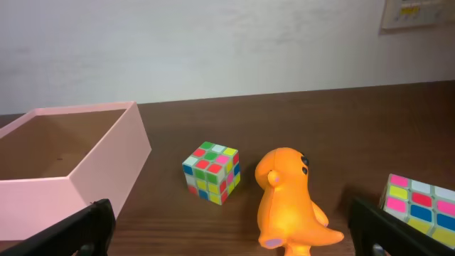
end effector advance needed to reach the orange toy (cm): 9.1
end effector lateral offset to the orange toy (cm; count right as positive): 6.4
the colour cube near (417,202) horizontal offset from tool tip (cm; count right as positive): 18.6
the multicoloured cube near (210,166) left or right of hand: left
range to the multicoloured cube near (210,166) (cm): 29.8
the orange toy vertical offset from gripper line, end-effector frame (cm; positive means up): -10.2
